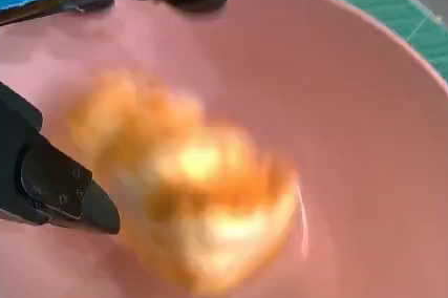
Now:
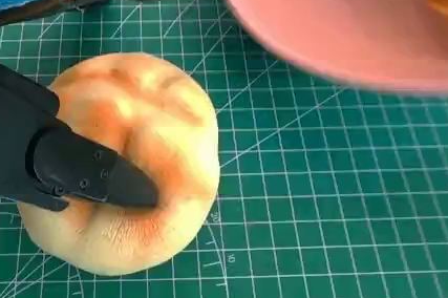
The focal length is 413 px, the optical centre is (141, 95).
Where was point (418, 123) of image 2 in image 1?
out of view
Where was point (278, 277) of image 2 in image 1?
out of view
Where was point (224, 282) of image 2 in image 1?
out of view
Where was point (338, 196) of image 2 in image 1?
out of view
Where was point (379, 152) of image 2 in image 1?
out of view
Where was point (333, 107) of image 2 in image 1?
out of view
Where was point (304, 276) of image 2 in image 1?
out of view
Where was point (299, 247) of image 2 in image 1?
out of view
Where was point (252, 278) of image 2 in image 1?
out of view
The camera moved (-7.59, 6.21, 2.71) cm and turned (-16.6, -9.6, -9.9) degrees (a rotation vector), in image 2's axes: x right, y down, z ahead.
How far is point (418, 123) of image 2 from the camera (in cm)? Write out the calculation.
Same point in image 1: out of view, so can't triangulate
Depth by eye ≈ 17.3 cm
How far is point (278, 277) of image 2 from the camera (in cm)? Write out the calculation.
Same point in image 1: out of view, so can't triangulate
Depth by eye ≈ 14.8 cm
